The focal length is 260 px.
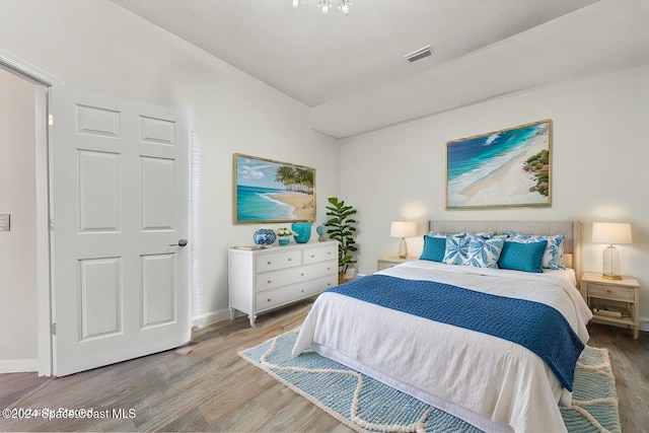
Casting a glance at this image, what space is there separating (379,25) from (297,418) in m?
3.14

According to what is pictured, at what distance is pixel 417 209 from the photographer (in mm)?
4012

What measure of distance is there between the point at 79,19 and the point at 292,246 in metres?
2.77

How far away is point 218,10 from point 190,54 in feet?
2.29

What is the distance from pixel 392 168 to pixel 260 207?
2218mm

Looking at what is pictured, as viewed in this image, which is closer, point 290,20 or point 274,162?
point 290,20

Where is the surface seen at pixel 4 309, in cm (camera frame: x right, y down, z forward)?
(-236, 69, 192)

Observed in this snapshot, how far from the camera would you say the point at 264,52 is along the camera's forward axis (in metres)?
2.84

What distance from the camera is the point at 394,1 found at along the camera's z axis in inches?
84.4

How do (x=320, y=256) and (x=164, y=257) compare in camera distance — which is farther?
(x=320, y=256)

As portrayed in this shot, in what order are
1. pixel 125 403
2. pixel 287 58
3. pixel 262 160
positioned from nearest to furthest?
1. pixel 125 403
2. pixel 287 58
3. pixel 262 160

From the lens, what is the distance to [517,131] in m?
3.19

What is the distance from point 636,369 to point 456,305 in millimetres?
1564

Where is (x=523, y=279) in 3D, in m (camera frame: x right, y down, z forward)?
(1.76, 0.55, 2.30)

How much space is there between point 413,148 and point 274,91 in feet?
7.30

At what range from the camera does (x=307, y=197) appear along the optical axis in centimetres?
420

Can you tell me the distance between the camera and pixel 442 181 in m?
3.76

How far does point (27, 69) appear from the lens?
5.57 feet

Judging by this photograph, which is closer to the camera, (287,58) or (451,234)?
(287,58)

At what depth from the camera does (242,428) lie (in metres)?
1.46

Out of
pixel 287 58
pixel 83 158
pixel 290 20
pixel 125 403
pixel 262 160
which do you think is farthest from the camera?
pixel 262 160

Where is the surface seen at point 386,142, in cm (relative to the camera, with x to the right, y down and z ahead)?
(103, -122, 432)

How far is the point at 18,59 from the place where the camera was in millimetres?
1631
